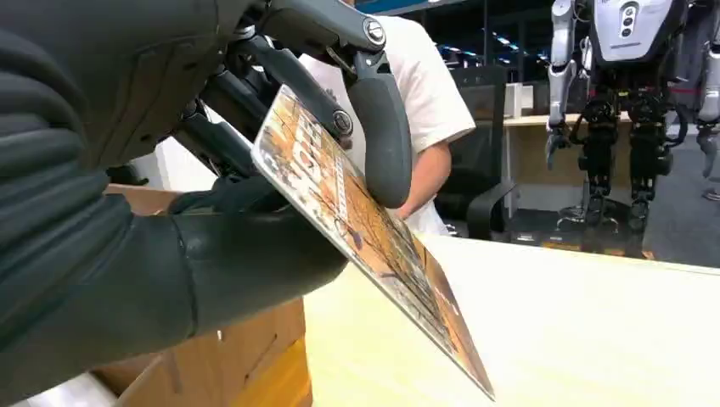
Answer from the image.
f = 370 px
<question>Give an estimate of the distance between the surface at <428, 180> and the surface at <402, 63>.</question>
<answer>approximately 24.6 cm</answer>
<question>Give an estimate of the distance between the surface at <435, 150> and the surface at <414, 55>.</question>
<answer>approximately 19.9 cm</answer>
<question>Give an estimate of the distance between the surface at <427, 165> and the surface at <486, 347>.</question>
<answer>approximately 52.7 cm</answer>
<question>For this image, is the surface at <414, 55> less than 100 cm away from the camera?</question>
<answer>yes</answer>
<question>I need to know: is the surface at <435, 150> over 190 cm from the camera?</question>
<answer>no</answer>
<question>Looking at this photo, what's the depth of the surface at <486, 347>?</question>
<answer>approximately 29.8 cm</answer>
